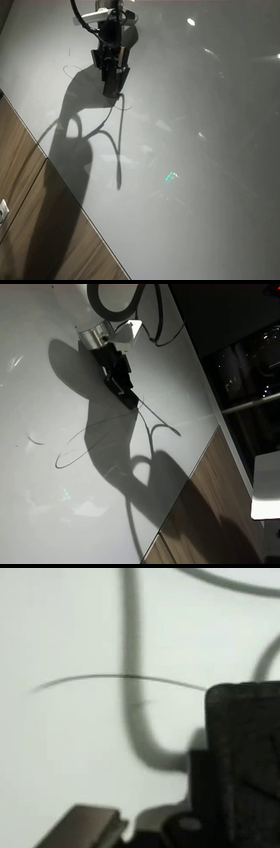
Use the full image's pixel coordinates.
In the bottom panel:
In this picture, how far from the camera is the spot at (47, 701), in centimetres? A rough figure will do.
25 cm.
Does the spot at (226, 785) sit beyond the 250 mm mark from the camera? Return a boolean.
False
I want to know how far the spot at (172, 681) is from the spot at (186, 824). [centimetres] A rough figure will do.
14 cm.
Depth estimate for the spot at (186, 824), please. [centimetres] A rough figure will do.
12 cm.
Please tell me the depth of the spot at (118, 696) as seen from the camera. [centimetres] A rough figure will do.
25 cm.
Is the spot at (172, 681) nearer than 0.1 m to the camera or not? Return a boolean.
False
